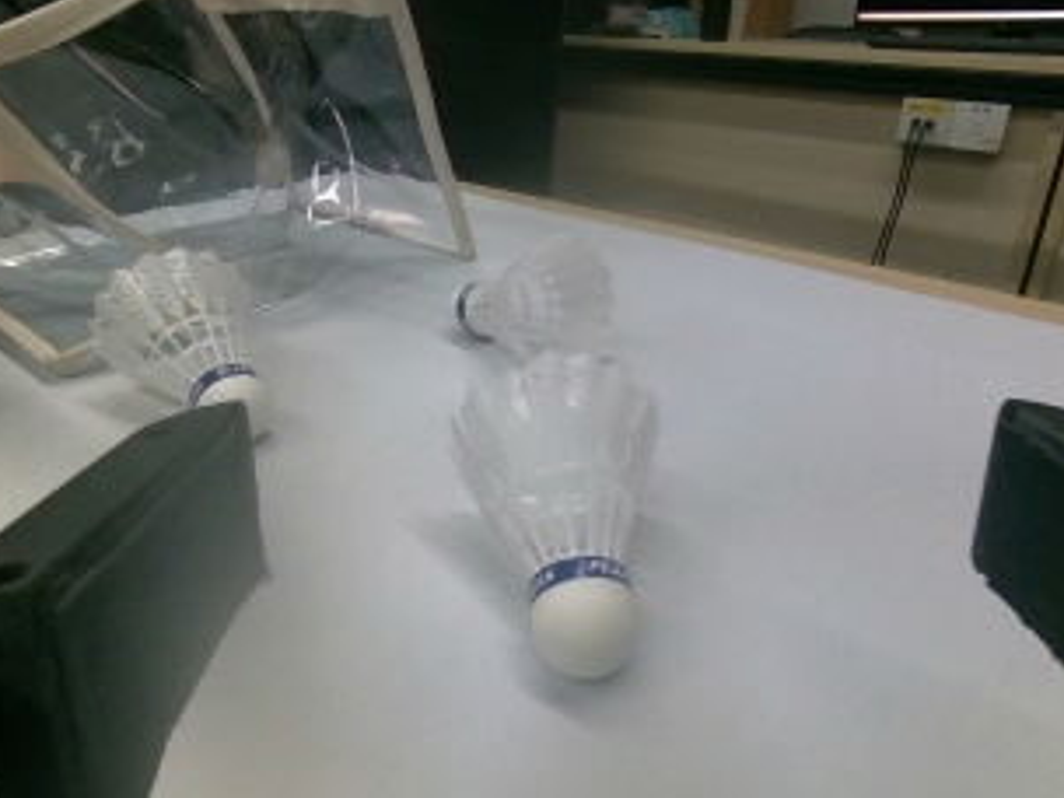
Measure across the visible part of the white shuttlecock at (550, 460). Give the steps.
Physical size ≈ 7.5 cm
Edges: (532, 641), (562, 355)
Apparent size = √((562 - 532)² + (641 - 355)²) = 288 px
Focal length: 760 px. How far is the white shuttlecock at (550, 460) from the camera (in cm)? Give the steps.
Distance = focal length · physical size / apparent size = 760 · 7.5 / 288 = 19.8 cm
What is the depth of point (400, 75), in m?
0.405
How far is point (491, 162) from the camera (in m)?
1.354
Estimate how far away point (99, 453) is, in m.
0.273
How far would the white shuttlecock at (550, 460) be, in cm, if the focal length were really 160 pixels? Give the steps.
Distance = focal length · physical size / apparent size = 160 · 7.5 / 288 = 4.2 cm
